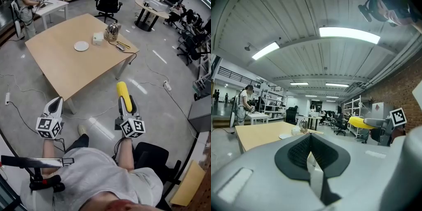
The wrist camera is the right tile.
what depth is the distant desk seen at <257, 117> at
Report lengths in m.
About 1.137 m from the camera.
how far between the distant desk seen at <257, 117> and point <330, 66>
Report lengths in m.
That's roughly 2.956 m.
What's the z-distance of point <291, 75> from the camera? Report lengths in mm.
Depth: 3048 mm.
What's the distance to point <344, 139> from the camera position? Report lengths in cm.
239.7 cm.
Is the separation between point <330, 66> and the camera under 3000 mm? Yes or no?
yes
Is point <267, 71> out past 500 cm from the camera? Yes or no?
no
